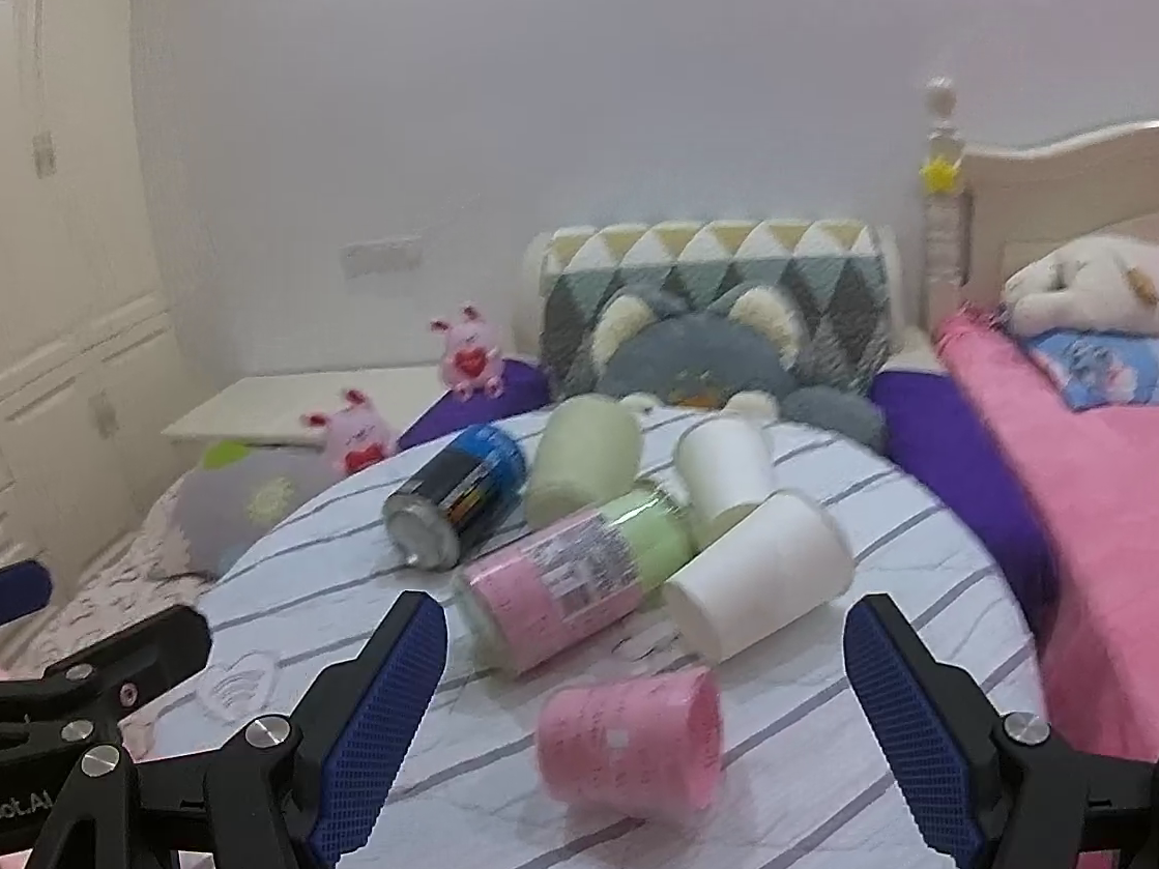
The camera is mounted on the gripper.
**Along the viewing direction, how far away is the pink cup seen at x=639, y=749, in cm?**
21.8 centimeters, roughly.

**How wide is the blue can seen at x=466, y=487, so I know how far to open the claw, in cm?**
It measures about 6.6 centimeters.

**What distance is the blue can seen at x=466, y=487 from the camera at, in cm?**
It's roughly 41.9 centimeters from the lens.

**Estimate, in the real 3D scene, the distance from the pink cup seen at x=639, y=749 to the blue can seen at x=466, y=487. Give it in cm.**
Close to 24.7 centimeters.

